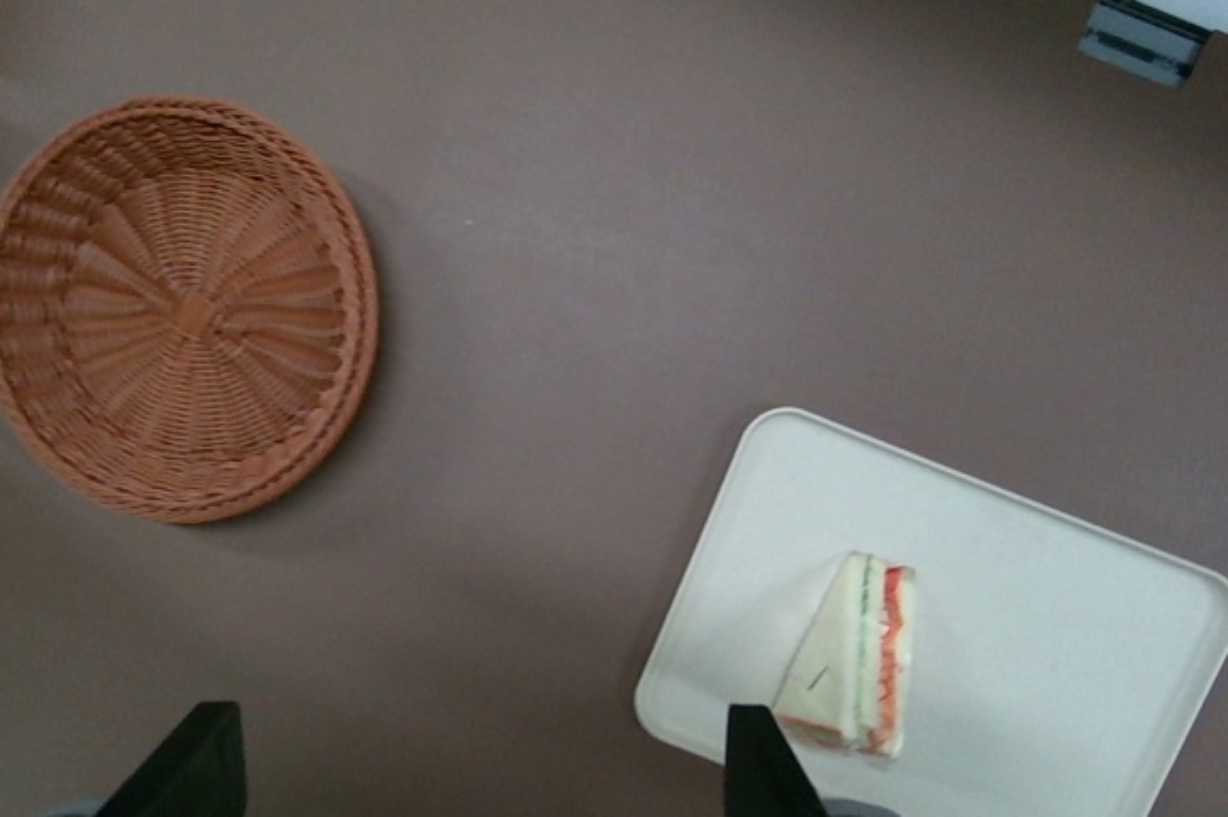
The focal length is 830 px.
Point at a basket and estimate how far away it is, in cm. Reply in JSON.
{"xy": [177, 311], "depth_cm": 60.9}
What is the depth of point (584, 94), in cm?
59.1
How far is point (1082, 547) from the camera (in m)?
0.587
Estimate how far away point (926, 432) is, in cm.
59.0
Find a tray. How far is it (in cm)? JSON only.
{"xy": [1058, 611], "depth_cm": 59.1}
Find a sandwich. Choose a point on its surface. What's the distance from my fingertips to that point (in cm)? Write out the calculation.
Where the fingertips would meet: pixel (491, 715), depth ≈ 16.3 cm
Sandwich: pixel (856, 660), depth ≈ 59.7 cm
Forward = object depth - fingertip depth = 59.7 - 16.3 = 43.4 cm
Right of the fingertips ≈ 23.2 cm
Down from the fingertips ≈ 9.9 cm
Distance = √(forward² + right² + down²) = √(43.4² + 23.2² + 9.9²) = 50.2 cm
